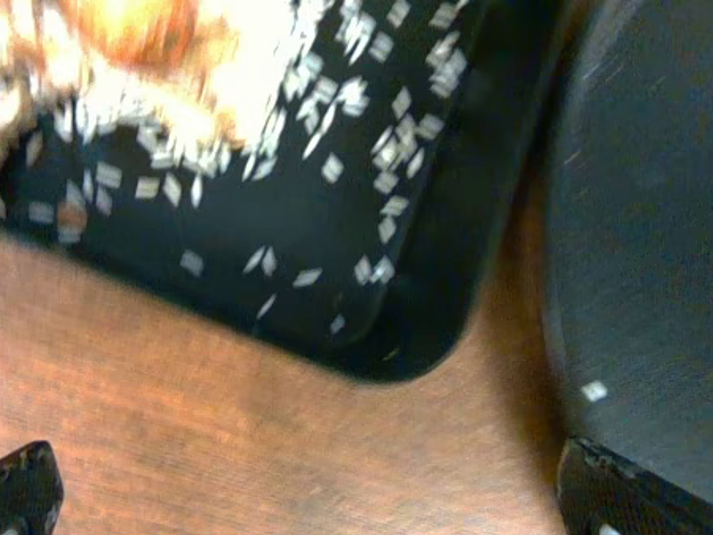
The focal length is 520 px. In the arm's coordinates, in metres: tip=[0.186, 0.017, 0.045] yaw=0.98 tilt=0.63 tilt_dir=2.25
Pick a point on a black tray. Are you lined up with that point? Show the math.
Black tray: at (309, 219)
Spot straight below the gripper: (267, 426)
Gap right in the picture: about 0.011 m
Gap up in the picture: about 0.064 m
Picture right, in the arm's axes = (cos(yaw), sin(yaw)) = (cos(0.98), sin(0.98)) = (0.557, 0.830)
Picture up, in the arm's axes = (-sin(yaw), cos(yaw)) = (-0.830, 0.557)
Move = gap right * picture right + gap up * picture up = 0.011 * (0.557, 0.830) + 0.064 * (-0.830, 0.557) = (-0.047, 0.045) m
Target = tip + move = (0.186, 0.017) + (-0.047, 0.045) = (0.139, 0.062) m
Distance to move = sqrt((-0.047)^2 + 0.045^2) = 0.065 m
Lined up (within 0.02 m)? 0.065 >= 0.02, so no
